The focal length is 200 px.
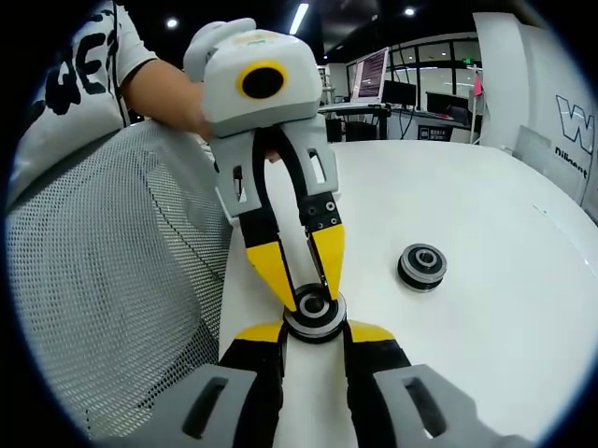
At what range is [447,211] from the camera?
222mm

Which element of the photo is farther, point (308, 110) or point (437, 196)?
point (437, 196)

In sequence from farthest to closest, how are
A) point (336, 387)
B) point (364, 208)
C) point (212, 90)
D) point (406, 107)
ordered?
1. point (406, 107)
2. point (364, 208)
3. point (336, 387)
4. point (212, 90)

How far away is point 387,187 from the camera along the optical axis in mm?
289

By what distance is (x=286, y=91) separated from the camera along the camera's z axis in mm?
82

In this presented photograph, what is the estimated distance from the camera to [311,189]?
12.2 cm

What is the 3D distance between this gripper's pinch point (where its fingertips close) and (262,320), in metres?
0.042

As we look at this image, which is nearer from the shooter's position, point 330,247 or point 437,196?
point 330,247

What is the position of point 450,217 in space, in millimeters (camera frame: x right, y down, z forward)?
(186, -15, 210)

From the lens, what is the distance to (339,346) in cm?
11.5

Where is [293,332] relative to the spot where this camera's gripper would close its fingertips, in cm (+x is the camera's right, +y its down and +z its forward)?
(-1.4, 0.7, -0.7)

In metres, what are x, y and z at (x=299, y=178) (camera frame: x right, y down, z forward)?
(-0.006, -0.033, 0.127)

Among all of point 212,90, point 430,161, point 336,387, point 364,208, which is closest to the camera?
point 212,90

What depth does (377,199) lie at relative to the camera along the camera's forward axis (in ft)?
0.855

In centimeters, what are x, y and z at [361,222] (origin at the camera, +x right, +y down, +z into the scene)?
(6.1, -0.8, 22.2)

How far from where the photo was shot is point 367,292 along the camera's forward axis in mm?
147

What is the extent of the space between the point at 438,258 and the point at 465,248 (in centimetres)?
6.7

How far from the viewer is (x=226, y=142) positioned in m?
0.114

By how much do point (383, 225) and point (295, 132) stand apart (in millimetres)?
146

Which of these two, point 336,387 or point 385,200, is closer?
point 336,387

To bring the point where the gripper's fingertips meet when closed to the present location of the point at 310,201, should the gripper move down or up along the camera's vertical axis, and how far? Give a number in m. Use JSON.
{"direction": "up", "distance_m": 0.079}

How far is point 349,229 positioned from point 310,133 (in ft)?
0.401

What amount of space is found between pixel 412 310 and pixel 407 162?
1.167 feet

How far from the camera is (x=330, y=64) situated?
11.957ft

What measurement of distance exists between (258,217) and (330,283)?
2.38 inches

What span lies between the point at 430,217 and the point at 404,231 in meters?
0.055

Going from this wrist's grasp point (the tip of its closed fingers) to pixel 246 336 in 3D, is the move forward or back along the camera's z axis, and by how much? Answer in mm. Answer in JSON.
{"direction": "back", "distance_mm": 40}
